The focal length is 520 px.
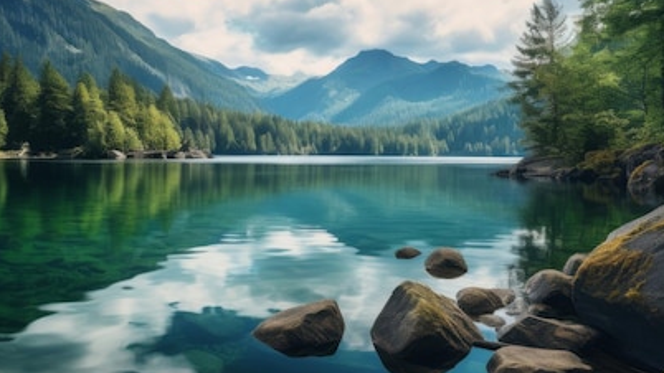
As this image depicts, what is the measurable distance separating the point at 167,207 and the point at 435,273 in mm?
19839

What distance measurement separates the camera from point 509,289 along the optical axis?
14.3 metres

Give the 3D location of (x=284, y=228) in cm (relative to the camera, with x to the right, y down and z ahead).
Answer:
(-232, 203, 2467)

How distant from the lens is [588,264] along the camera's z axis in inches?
421

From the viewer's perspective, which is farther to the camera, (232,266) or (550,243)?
(550,243)

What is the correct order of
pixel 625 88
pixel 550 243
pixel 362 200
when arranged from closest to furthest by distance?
pixel 550 243
pixel 362 200
pixel 625 88

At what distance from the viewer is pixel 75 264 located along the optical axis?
15334mm

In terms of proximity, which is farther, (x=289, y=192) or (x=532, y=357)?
(x=289, y=192)

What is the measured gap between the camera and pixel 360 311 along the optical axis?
12246 millimetres

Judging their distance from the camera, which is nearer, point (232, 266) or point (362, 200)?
point (232, 266)

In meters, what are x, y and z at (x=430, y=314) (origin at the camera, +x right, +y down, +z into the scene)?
(1.71, 2.28, 9.45)

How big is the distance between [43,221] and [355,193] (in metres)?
27.0

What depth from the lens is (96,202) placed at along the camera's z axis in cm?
3131

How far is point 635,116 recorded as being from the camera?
54626 millimetres

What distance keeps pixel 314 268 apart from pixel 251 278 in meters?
2.41

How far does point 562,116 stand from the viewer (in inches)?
2438

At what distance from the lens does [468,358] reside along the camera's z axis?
939cm

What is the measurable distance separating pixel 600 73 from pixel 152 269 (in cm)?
5761

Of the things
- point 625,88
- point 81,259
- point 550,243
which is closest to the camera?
point 81,259

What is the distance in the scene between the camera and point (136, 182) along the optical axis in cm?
4820

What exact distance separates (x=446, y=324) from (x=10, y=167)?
7321 centimetres

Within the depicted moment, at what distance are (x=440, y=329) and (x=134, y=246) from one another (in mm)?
13206

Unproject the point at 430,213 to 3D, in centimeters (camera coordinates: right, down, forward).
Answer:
(577, 166, 3206)
